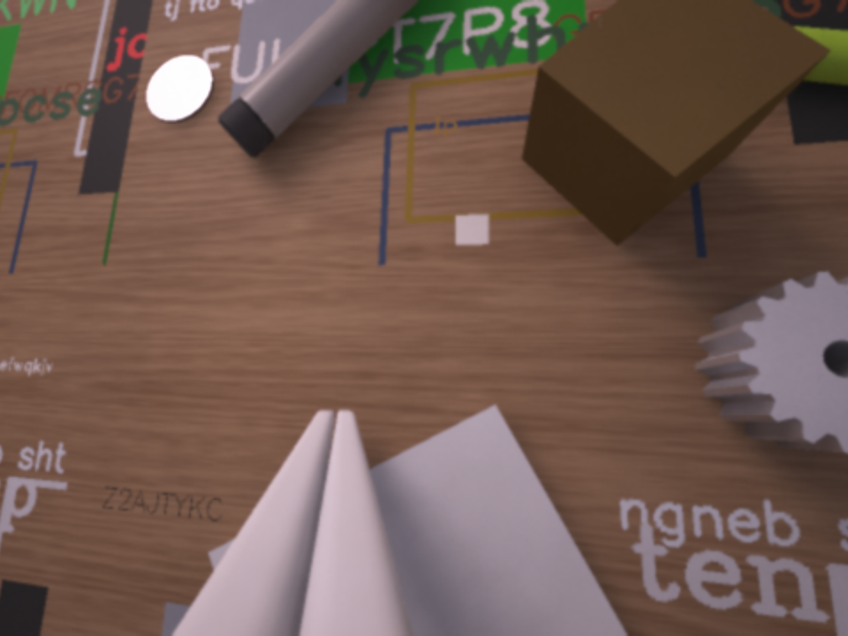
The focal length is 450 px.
Which direction along each gripper axis, and how far, to get the fingertips on the marker located at (308, 69)? (Unit: mm) Answer: left 10, up 85, forward 52
how far left right up down to get on the cube located at (658, 101)
(Unit: mm) Answer: right 64, up 72
Distance from the jaw tips to the coin along the approach axis? (Unit: mm) Answer: 77
The gear closer than 80 mm to the fingertips? Answer: No
From the tips of the fingers, how far is it to pixel (417, 60)? (Unit: mm) Answer: 111
Gripper aimed at the coin, within 41 mm? Answer: No
What's the planar correction from the current tool axis to pixel (6, 73)? (Unit: mm) Answer: left 140, up 92
How far forward is pixel (6, 73), measured from the fingertips along where the gripper points? (Unit: mm) Answer: 106
